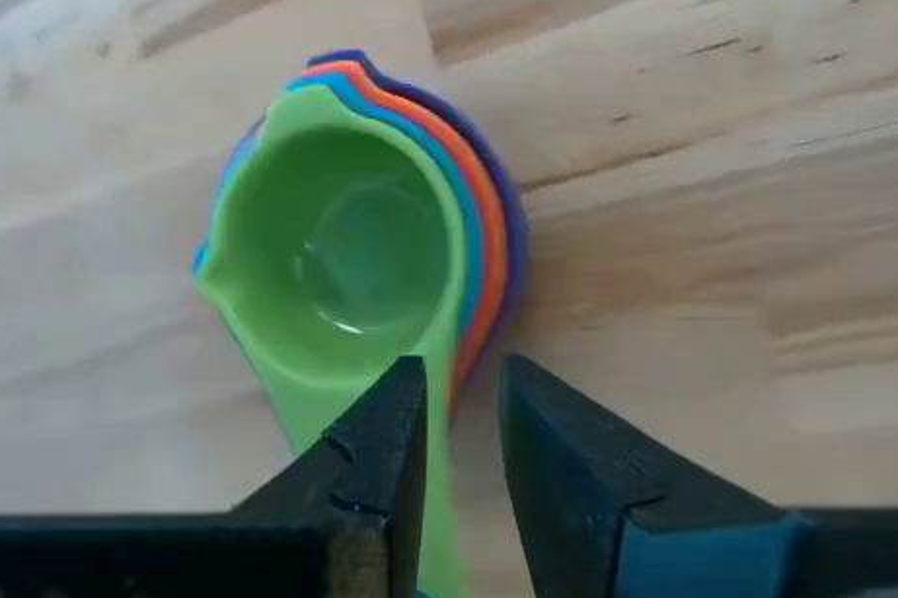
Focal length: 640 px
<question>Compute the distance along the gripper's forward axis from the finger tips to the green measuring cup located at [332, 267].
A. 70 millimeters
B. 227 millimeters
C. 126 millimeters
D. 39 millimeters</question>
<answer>A. 70 millimeters</answer>
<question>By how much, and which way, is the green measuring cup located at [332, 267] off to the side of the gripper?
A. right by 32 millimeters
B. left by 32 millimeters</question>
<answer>B. left by 32 millimeters</answer>
